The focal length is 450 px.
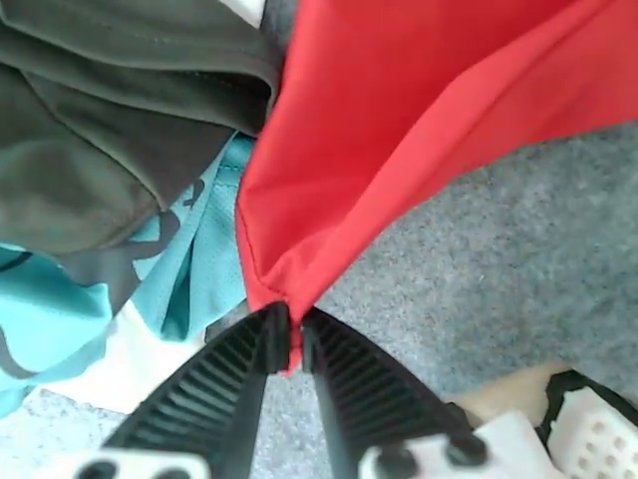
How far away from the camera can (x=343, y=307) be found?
0.587 feet

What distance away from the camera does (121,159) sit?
113mm

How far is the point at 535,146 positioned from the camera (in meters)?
0.155

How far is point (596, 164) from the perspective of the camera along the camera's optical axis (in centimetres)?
15.5

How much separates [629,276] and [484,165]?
71mm

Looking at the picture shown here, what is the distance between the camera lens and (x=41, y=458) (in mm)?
217

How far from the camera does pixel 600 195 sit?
158 mm

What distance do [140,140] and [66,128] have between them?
0.056ft

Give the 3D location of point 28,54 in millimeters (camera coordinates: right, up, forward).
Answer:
(-67, 43, 105)

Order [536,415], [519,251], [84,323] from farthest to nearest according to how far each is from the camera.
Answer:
1. [536,415]
2. [519,251]
3. [84,323]

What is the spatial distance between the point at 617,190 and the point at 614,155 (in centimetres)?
1.3

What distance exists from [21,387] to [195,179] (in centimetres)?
8.2

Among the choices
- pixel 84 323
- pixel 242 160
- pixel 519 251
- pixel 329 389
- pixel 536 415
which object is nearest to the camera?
pixel 329 389

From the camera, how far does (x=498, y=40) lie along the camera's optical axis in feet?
0.446

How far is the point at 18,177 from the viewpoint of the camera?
99mm

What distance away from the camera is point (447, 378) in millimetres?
186

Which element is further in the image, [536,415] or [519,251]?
[536,415]

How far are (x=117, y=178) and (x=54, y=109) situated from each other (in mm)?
24

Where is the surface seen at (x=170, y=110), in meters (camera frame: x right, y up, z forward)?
(-0.040, 0.036, 0.124)

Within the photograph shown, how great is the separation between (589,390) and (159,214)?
174 millimetres

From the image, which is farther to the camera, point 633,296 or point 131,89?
point 633,296

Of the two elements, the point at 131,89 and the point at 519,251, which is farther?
the point at 519,251

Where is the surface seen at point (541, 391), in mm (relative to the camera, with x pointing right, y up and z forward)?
(92, -62, 186)
